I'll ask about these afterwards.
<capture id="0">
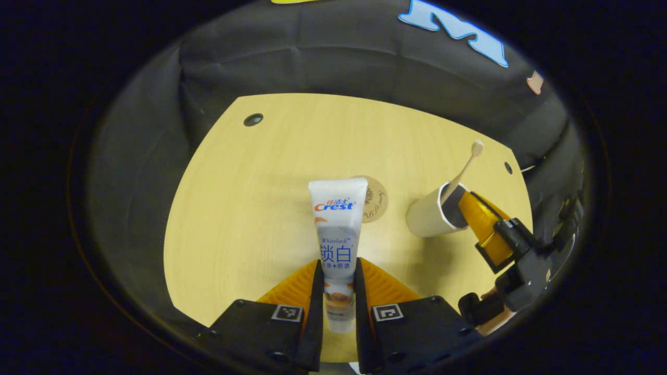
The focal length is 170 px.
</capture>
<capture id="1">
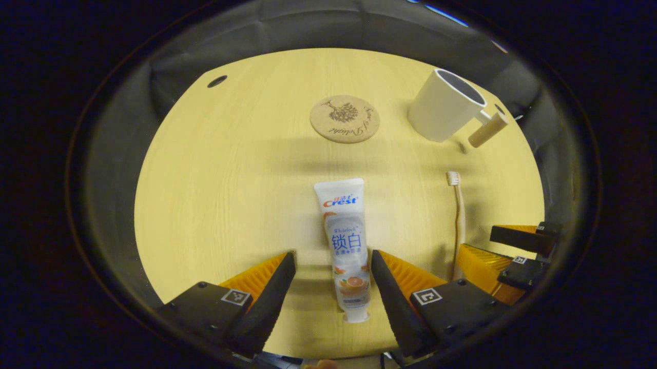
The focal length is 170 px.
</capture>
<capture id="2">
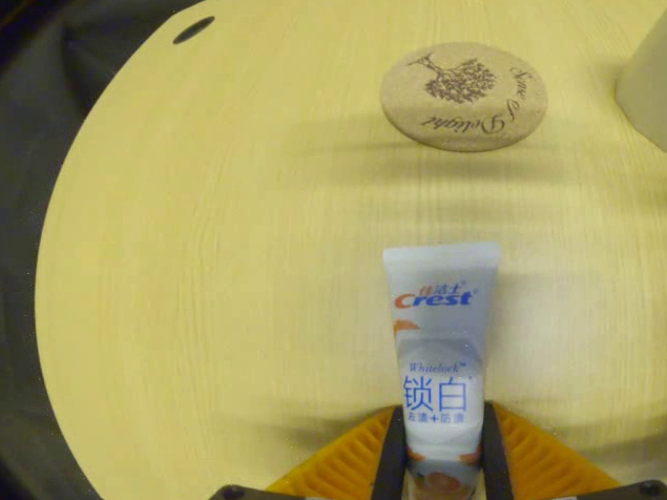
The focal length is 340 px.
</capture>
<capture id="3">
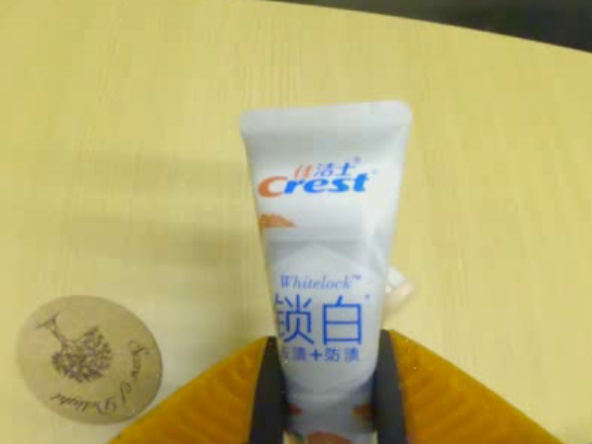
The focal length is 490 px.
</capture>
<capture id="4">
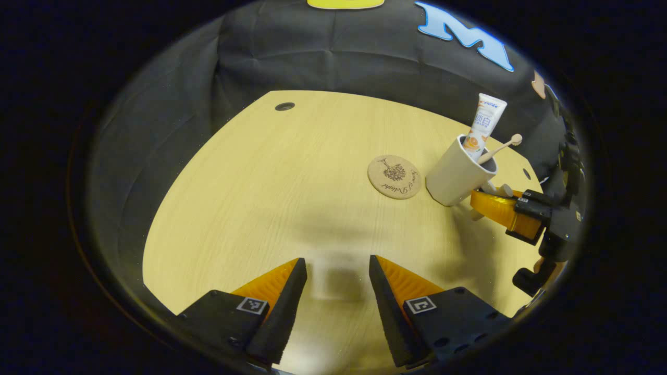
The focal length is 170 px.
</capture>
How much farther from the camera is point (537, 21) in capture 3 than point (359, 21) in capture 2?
0.28 m
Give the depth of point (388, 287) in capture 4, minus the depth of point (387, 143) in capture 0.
-0.29 m
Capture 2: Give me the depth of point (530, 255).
0.12 m
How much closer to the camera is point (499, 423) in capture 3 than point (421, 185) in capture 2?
0.04 m
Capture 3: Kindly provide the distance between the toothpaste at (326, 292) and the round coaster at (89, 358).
0.24 m
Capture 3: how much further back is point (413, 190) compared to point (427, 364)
0.24 m
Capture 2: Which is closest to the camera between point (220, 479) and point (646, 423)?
Point (646, 423)
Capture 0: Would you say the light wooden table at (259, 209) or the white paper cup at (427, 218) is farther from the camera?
The light wooden table
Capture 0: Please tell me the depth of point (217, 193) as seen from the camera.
0.31 m
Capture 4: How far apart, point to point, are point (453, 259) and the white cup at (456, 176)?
0.14 m
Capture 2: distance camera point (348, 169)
0.15 m
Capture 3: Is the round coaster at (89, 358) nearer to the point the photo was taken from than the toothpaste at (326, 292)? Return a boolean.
False
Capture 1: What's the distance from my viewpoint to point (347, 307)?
0.11 m
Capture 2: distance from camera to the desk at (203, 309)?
0.16 m
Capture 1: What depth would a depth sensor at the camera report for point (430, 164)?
0.16 m
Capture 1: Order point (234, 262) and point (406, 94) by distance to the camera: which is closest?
Point (234, 262)
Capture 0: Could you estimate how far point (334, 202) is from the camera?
0.11 m
